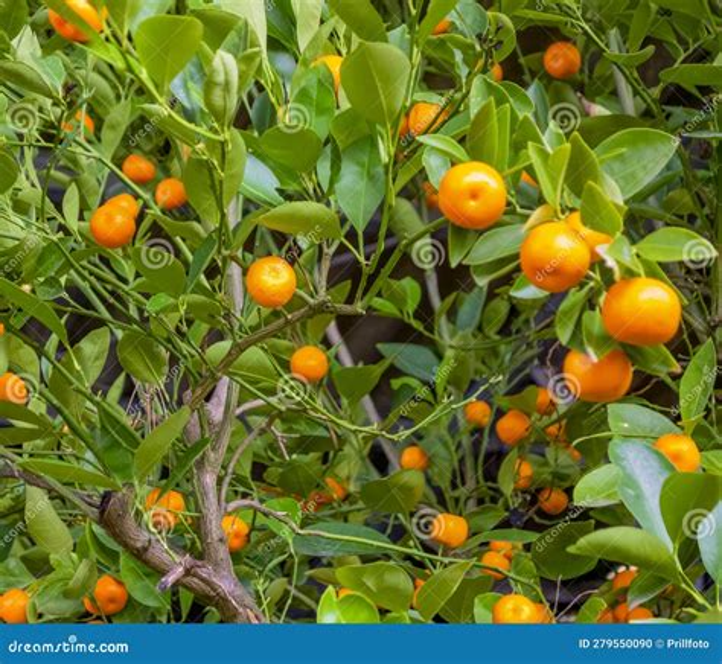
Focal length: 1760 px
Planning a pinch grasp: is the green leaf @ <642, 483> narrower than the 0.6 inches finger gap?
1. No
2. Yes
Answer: 1
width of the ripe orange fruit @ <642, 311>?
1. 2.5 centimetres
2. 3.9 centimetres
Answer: 2
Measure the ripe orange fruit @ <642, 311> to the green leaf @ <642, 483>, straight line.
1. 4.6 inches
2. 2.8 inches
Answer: 1
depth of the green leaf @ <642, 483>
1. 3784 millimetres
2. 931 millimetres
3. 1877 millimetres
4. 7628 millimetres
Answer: 2
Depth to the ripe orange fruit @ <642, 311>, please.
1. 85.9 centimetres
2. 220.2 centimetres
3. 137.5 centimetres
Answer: 1
